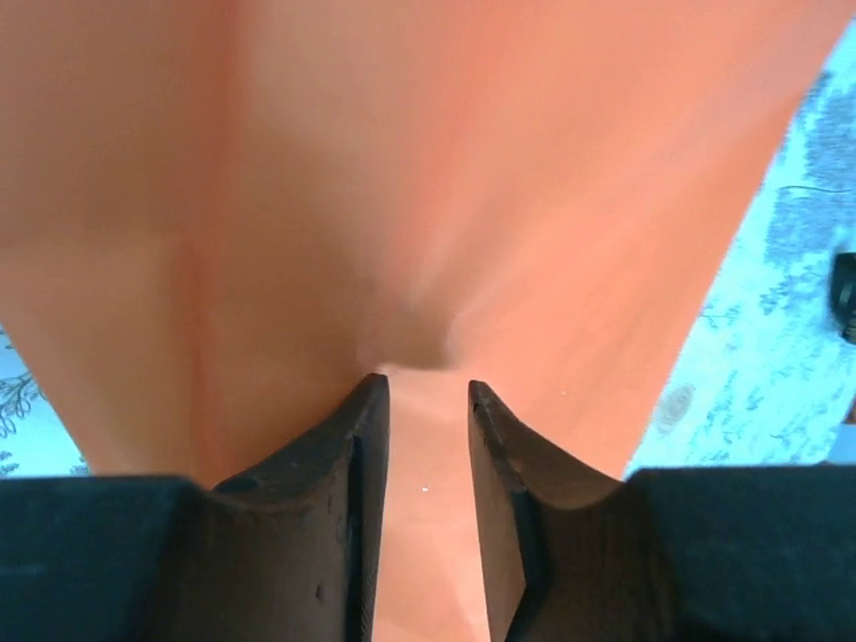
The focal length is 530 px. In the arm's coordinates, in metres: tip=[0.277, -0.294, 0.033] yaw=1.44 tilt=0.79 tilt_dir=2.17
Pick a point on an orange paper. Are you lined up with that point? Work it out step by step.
Orange paper: pixel (269, 201)
Going straight down, the gripper lands at: (400, 370)
Error right in the picture ≈ -0.034 m
Error up in the picture ≈ 0.054 m
Picture right, in the arm's axes = (cos(yaw), sin(yaw)) = (cos(1.44), sin(1.44)) = (0.130, 0.991)
Picture up, in the arm's axes = (-sin(yaw), cos(yaw)) = (-0.991, 0.130)
Move = error right × picture right + error up × picture up = -0.034 × (0.130, 0.991) + 0.054 × (-0.991, 0.130) = (-0.058, -0.027) m
Goal = tip + move = (0.277, -0.294) + (-0.058, -0.027) = (0.219, -0.321) m
Length of the move = √((-0.058)² + (-0.027)²) = 0.064 m
Lined up (within 0.02 m)? 0.064 ≥ 0.02, so no
